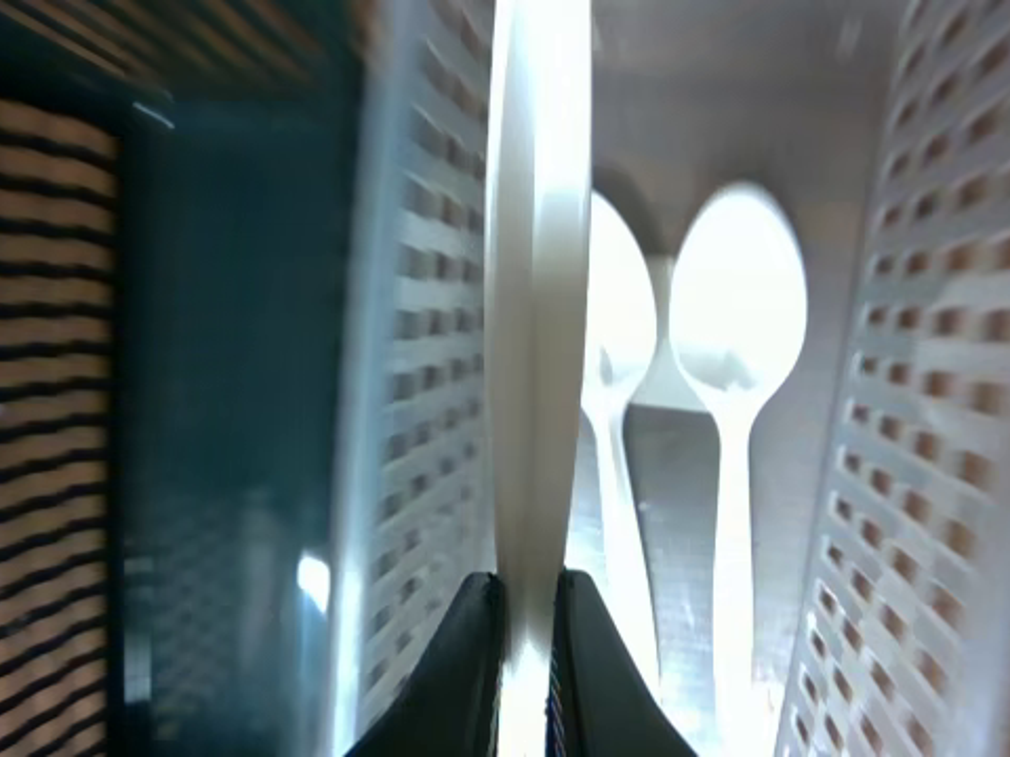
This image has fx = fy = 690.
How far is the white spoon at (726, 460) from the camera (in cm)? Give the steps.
True size ≈ 13.6 cm
Edge pixels: (713, 638), (748, 185)
Apparent size = √((748 − 713)² + (638 − 185)²) = 454 px
Distance from the camera = focal length × true size ÷ apparent size = 690 × 13.6 ÷ 454 = 20.7 cm
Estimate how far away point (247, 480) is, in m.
0.239
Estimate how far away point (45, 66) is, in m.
0.182
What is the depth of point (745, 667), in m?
0.211
